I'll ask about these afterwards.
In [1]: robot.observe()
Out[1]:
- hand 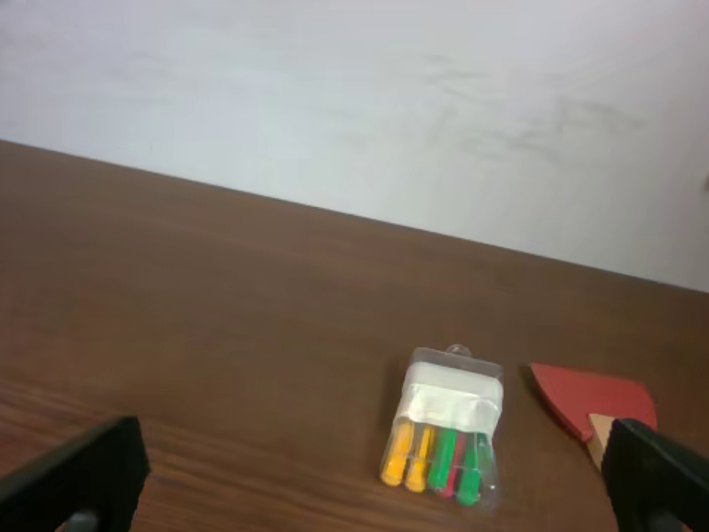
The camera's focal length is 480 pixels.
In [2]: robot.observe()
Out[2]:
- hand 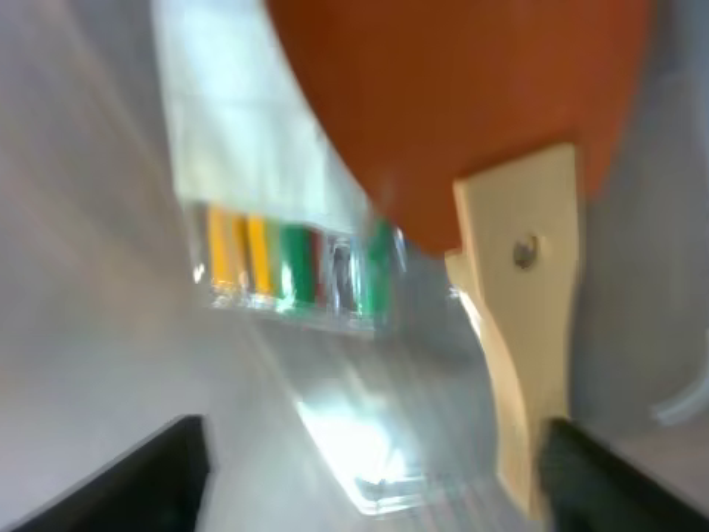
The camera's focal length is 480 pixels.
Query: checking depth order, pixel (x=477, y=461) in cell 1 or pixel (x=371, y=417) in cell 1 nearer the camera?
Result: Pixel (x=477, y=461) in cell 1.
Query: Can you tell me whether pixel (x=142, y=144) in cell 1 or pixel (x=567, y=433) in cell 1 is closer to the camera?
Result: Pixel (x=567, y=433) in cell 1.
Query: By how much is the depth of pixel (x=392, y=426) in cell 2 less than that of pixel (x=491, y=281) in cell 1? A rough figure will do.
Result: 345 mm.
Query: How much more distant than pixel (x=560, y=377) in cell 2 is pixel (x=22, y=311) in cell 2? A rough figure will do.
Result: Around 49 mm.
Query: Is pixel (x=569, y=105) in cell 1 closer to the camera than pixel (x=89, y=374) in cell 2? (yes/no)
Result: No.
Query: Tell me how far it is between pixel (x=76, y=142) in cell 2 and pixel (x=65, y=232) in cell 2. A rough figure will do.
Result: Around 36 mm.
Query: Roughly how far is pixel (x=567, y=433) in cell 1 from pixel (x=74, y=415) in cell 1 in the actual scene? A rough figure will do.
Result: Around 333 mm.
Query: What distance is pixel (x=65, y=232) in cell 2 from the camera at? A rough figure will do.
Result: Around 183 mm.
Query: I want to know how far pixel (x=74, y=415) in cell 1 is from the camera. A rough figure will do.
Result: Around 295 mm.
